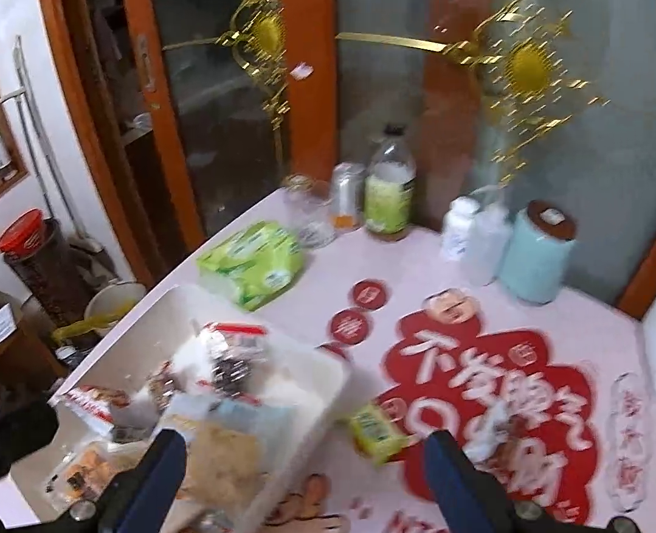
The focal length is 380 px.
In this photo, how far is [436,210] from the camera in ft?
2.200

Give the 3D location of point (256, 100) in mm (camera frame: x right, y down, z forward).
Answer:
(-142, -358, 726)

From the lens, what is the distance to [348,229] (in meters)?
0.651

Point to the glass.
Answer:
[312, 216]

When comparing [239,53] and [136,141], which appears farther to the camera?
[136,141]

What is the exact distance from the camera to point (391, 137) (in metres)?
0.530

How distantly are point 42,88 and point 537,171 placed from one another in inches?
56.81

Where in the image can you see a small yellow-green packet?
(376,430)

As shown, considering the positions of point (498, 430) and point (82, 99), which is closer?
point (498, 430)

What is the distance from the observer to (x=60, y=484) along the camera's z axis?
245 mm

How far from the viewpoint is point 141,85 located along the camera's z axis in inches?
31.18

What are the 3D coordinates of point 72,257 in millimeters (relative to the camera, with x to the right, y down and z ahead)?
(-982, -77, 1200)

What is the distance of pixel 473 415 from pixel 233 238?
1.317ft

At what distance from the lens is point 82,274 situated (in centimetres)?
125.1

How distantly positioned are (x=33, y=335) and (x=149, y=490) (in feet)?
4.747

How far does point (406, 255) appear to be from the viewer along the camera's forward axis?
607 millimetres

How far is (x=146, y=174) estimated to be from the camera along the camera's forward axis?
3.900 ft

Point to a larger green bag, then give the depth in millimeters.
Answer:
(255,261), 530 millimeters

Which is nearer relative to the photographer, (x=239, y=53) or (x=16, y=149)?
(x=239, y=53)

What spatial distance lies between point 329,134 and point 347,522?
1.962 ft
